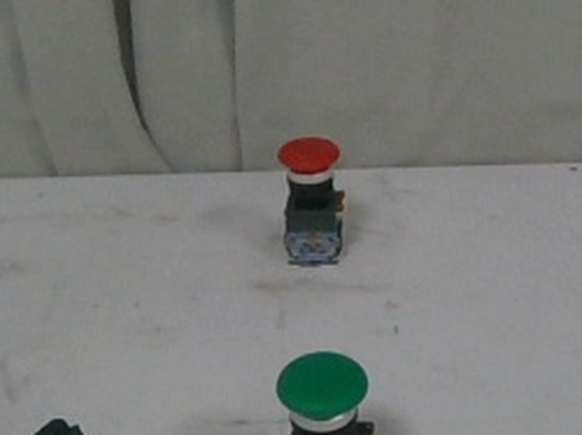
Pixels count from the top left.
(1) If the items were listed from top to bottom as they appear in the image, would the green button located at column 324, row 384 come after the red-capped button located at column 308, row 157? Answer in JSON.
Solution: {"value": "yes"}
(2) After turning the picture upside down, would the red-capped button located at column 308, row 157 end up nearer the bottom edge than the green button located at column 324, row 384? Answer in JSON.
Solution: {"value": "yes"}
